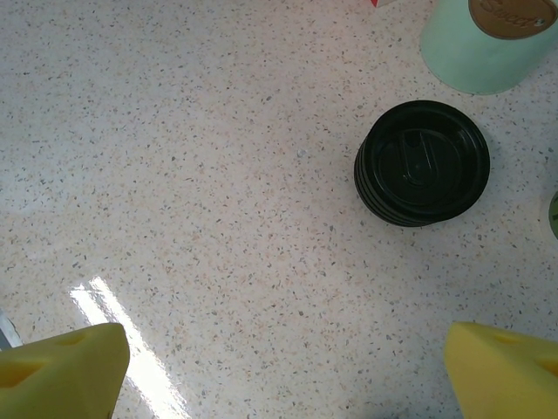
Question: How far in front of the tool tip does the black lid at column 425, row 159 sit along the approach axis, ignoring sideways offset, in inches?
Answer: 7.2 inches more.

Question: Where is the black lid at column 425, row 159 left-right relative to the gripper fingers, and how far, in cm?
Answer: For the black lid at column 425, row 159: 10.7 centimeters to the right.

